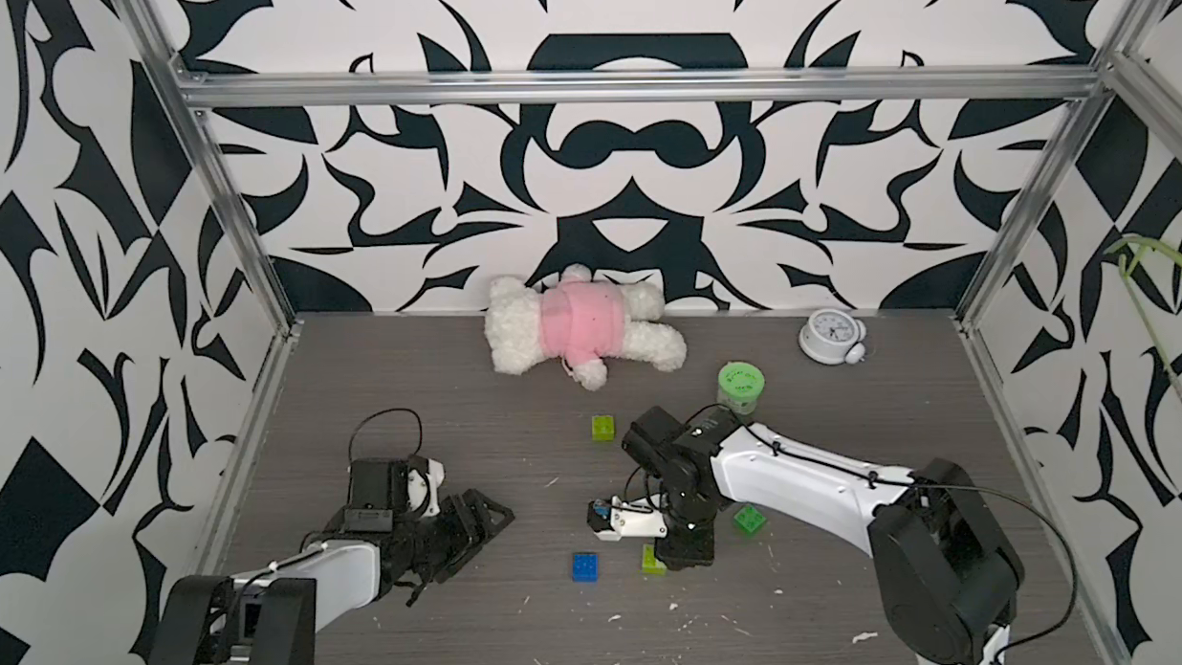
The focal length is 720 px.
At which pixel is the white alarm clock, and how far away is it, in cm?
(827, 335), 115.9 cm
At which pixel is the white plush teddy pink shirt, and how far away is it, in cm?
(583, 323), 109.6 cm
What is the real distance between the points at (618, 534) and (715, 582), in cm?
17.0
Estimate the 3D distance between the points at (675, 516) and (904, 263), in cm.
67.7
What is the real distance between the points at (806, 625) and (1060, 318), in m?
0.59
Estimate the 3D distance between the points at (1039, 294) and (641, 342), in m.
0.61
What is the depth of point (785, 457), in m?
0.63
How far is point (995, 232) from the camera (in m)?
1.16
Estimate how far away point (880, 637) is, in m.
0.89
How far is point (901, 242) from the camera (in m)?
1.18
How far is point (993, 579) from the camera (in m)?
0.54
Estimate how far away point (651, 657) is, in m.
0.87
